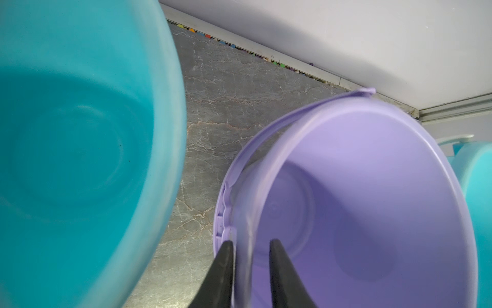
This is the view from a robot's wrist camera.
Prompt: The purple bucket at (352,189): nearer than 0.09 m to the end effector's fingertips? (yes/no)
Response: No

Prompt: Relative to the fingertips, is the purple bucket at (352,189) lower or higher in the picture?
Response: Higher

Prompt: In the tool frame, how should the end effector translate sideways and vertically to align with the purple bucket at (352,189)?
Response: Right by 0.107 m; down by 0.024 m

